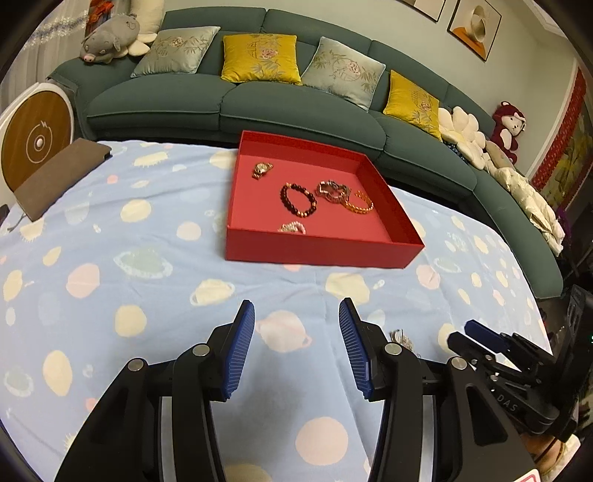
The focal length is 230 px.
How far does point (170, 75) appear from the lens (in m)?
0.744

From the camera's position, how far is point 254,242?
21.6cm

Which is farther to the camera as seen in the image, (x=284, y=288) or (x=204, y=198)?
(x=204, y=198)

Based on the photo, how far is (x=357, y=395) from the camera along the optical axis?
0.174 m

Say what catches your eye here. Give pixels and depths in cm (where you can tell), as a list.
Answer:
- green sofa (237,108): 73.1 cm
- orange bangle (358,203)
- gold watch (262,169): 33.9 cm
- brown notebook (59,174)
- dark bead bracelet (297,200)
- red tray (322,252): 24.2 cm

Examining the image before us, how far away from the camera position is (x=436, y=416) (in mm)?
55

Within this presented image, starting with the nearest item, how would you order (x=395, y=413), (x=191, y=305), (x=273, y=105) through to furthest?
(x=395, y=413), (x=191, y=305), (x=273, y=105)

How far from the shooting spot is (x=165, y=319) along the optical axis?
173mm

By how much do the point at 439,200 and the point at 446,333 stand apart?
125.1 cm

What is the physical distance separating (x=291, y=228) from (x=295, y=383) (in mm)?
170

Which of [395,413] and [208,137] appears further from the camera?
[208,137]

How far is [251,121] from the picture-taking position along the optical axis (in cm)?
76.1

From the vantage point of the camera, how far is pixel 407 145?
890 millimetres

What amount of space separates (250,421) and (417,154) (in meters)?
1.118

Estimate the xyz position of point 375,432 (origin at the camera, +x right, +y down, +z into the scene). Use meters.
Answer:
(0.071, 0.167, 0.150)

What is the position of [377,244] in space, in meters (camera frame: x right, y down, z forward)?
(0.088, -0.005, 0.242)

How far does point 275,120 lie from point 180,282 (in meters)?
0.767

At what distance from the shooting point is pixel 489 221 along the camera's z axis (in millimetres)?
897
